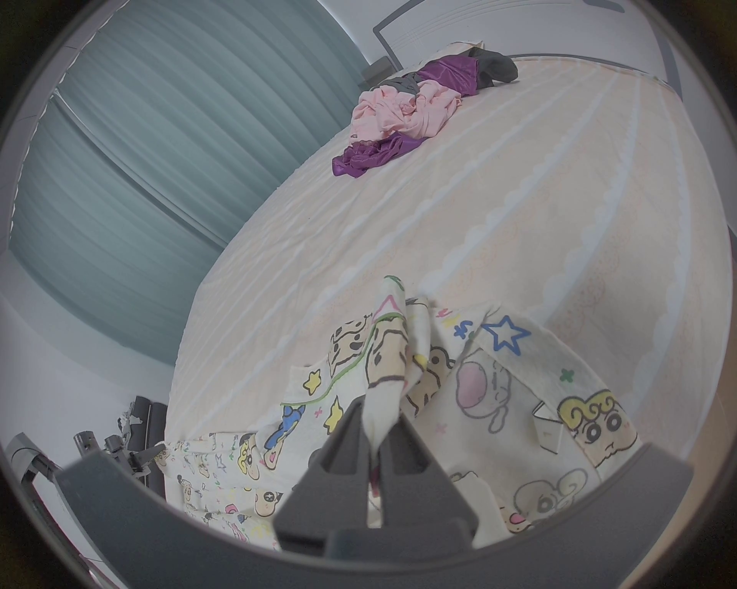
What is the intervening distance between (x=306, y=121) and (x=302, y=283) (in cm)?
150.6

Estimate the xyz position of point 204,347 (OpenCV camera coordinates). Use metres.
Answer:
(-0.431, 0.137, 0.417)

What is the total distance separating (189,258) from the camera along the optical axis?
1.227 m

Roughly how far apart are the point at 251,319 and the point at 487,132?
485 millimetres

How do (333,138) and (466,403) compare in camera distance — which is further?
(333,138)

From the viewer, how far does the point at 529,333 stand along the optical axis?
9.3 centimetres

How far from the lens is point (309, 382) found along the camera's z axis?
0.152 m

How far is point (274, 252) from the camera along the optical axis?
40.0 centimetres

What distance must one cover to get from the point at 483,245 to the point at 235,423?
0.353 m

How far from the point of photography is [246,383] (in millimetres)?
235

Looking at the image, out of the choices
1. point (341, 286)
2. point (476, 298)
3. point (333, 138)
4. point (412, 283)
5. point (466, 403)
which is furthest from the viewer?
point (333, 138)

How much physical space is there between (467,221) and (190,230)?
1.775 metres

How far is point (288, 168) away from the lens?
1.220m

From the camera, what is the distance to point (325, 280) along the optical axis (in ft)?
0.778

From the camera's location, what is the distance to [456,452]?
0.089 metres

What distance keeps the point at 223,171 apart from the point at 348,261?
148.6 cm

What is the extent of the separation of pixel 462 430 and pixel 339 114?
1805 mm

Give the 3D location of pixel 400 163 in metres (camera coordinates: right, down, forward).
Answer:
(0.053, -0.221, 0.292)

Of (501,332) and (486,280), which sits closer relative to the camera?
(501,332)

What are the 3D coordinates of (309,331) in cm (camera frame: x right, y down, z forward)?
(-6.4, 3.9, 20.8)

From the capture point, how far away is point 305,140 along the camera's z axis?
1.160 meters

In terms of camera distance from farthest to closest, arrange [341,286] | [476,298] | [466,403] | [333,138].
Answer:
[333,138] > [341,286] > [476,298] > [466,403]
